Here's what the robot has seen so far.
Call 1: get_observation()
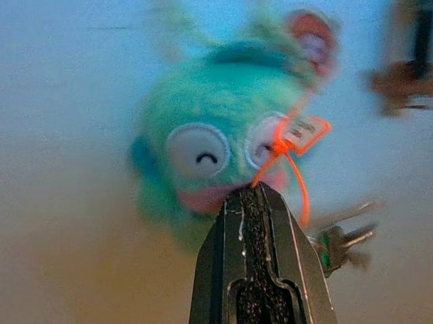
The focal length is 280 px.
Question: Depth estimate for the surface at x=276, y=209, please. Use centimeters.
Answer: The surface at x=276, y=209 has a depth from the camera of 8.4 cm.

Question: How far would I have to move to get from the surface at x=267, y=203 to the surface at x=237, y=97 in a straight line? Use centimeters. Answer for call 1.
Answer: Between the surface at x=267, y=203 and the surface at x=237, y=97, the distance is 3.5 cm.

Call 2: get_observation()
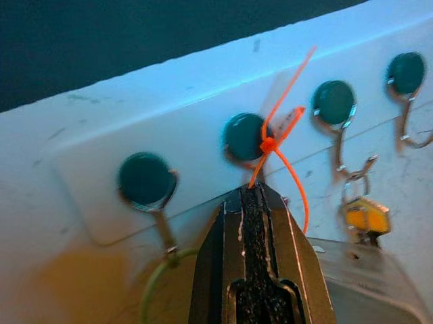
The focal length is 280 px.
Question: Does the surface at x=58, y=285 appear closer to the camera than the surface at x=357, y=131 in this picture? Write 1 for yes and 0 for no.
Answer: 1

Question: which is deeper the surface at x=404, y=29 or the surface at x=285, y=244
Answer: Between the surface at x=404, y=29 and the surface at x=285, y=244, the greater distance from the camera belongs to the surface at x=404, y=29.

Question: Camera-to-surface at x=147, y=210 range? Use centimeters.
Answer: The distance from the camera to the surface at x=147, y=210 comes out to 10.3 cm.

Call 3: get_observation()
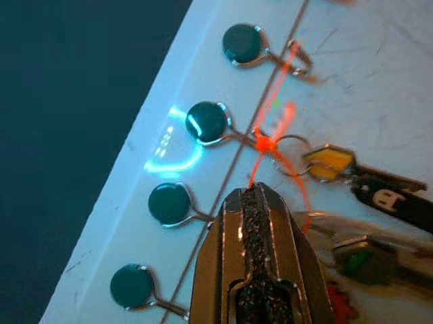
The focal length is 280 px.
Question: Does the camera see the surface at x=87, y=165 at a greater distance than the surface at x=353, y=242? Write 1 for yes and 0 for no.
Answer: 1

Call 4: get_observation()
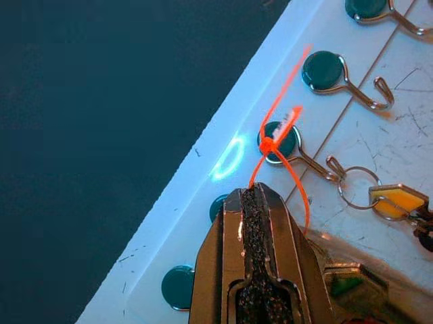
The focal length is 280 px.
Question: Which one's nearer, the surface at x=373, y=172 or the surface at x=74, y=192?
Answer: Comparing how far the surface at x=373, y=172 and the surface at x=74, y=192 are from the camera, the nearer is the surface at x=373, y=172.

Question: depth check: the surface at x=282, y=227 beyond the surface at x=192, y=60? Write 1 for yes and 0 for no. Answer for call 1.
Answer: 0

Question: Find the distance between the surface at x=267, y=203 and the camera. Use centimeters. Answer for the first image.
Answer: The estimated depth of the surface at x=267, y=203 from the camera is 8.6 cm.

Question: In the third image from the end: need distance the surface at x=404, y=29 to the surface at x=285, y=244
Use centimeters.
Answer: The surface at x=404, y=29 and the surface at x=285, y=244 are 11.8 cm apart.

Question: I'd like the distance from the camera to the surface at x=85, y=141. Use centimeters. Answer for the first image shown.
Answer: The range from the camera to the surface at x=85, y=141 is 11.9 cm.

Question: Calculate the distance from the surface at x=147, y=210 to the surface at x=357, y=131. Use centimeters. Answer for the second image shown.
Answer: Between the surface at x=147, y=210 and the surface at x=357, y=131, the distance is 9.9 cm.

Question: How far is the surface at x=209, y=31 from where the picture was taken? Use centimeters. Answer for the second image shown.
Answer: Along the camera's viewing axis, the surface at x=209, y=31 is 10.5 cm out.

